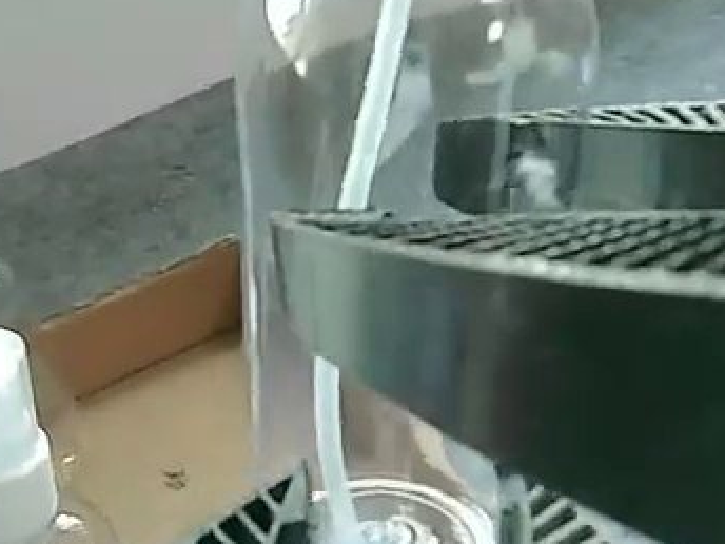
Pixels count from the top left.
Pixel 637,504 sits 67 millimetres from the camera.
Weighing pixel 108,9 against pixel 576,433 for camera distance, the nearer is pixel 576,433.
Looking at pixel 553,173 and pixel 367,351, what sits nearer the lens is pixel 367,351.
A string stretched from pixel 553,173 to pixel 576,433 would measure 68 millimetres.
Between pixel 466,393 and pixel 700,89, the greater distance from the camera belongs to pixel 700,89.
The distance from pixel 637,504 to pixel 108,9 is 456 millimetres.
